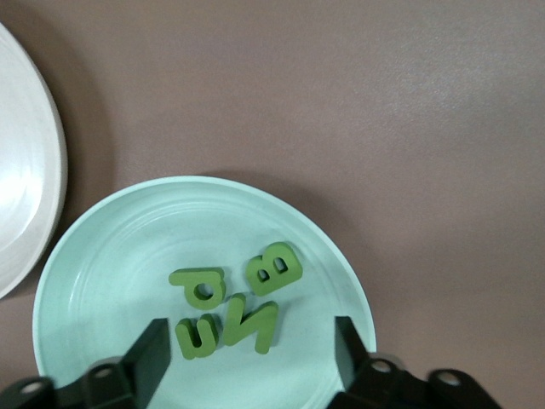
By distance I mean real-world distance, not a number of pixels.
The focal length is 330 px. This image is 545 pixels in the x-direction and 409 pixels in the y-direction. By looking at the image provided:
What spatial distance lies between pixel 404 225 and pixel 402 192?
0.02 meters

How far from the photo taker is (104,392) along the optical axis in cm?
9.6

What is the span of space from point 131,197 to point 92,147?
0.167 feet

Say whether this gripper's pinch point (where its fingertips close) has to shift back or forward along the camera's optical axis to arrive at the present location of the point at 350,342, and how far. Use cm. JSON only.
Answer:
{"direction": "back", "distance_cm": 3.9}

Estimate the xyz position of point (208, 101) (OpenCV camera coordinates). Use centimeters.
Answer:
(-3.9, -6.1, 19.4)

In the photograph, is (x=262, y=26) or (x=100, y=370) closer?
(x=100, y=370)

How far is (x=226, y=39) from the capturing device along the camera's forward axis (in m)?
0.19

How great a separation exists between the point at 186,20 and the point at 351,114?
0.11m

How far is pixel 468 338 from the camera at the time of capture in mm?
198

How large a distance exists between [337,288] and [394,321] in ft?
0.15

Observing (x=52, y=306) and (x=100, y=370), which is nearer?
(x=100, y=370)

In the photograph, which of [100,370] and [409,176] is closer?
[100,370]

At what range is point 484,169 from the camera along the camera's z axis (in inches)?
7.26

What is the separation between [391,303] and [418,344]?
0.03 meters

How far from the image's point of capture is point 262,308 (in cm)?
19.6

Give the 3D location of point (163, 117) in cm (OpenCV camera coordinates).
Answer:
(-6.7, -5.4, 19.8)

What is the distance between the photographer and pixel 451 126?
0.18 m

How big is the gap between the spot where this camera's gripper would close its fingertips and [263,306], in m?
0.04

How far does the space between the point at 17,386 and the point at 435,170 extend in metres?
0.20

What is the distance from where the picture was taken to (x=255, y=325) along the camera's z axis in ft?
0.65

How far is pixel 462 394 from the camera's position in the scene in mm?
92

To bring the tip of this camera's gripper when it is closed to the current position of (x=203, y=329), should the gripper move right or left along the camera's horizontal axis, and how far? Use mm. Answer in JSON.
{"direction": "left", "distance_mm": 32}

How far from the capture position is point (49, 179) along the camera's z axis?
0.19m

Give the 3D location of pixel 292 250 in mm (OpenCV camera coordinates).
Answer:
(10, 26, 191)

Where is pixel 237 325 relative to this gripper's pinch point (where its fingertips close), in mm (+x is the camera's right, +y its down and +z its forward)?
(-12, 12, 35)
